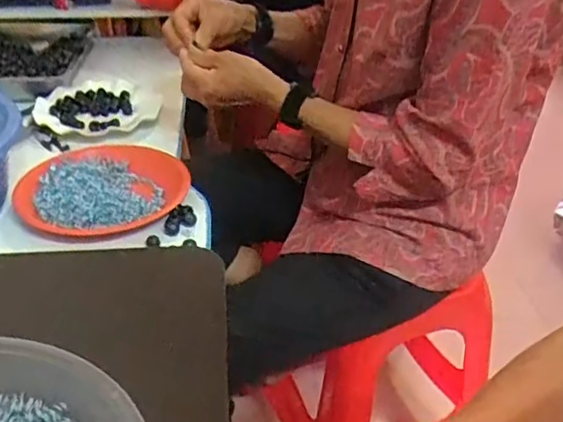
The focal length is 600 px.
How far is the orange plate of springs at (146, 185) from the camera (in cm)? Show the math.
Opposite edges: (12, 198), (190, 183)
Real size: about 20.9 cm
Size in pixels = sqrt((190 - 12)^2 + (198 - 183)^2) = 179 px
Distance from the camera = focal length * real size / size in pixels = 600 * 20.9 / 179 = 70.1 cm
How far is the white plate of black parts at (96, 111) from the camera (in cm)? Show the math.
Opposite edges: (31, 110), (162, 105)
Real size: about 19.6 cm
Size in pixels = sqrt((162 - 31)^2 + (110 - 105)^2) = 131 px
Distance from the camera = focal length * real size / size in pixels = 600 * 19.6 / 131 = 89.8 cm
